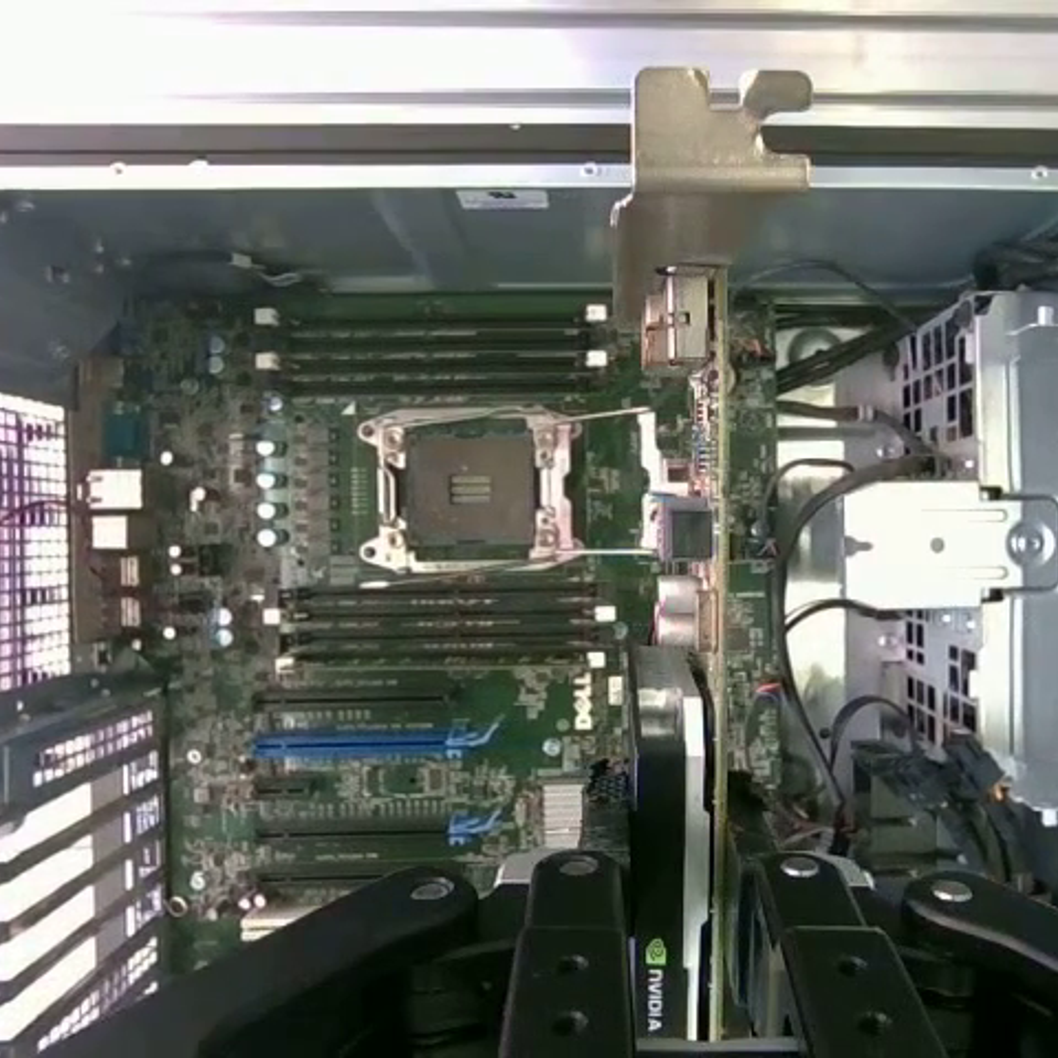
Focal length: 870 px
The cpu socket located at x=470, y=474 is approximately 8.6 cm in width.
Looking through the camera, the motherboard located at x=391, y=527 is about 40.0 cm away.
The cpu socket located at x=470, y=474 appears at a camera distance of 40.2 cm.
